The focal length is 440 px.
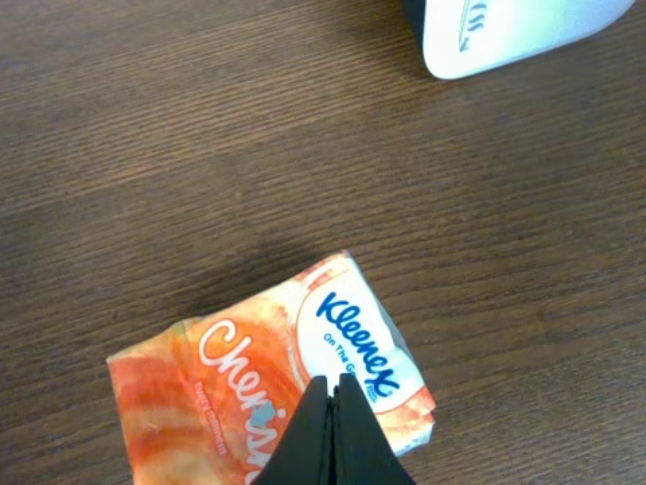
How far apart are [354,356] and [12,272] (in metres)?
0.129

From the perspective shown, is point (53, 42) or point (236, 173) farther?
point (53, 42)

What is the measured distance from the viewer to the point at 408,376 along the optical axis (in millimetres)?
107

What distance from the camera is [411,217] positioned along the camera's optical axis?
15.2 cm

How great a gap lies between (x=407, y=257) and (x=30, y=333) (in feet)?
0.426

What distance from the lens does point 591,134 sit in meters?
0.156

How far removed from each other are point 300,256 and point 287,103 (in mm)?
63

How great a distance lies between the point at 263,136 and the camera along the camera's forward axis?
0.168 metres

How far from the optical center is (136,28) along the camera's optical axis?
0.627 feet

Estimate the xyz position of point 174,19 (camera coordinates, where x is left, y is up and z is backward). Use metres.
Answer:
(0.064, 0.097, -0.191)

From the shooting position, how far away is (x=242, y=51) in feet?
0.598

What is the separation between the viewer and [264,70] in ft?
0.583

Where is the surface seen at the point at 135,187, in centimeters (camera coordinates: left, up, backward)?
(7.0, 2.0, -16.5)

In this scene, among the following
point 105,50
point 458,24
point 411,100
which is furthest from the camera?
point 105,50

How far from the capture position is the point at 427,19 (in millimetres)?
140

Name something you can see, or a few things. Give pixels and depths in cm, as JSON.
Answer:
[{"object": "tabletop", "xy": [108, 160], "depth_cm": 17.0}, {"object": "tissue pack", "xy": [259, 377], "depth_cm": 11.2}, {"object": "scanner", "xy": [518, 27], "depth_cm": 15.3}]

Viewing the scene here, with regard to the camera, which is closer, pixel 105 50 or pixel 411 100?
pixel 411 100

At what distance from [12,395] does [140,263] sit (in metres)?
0.057
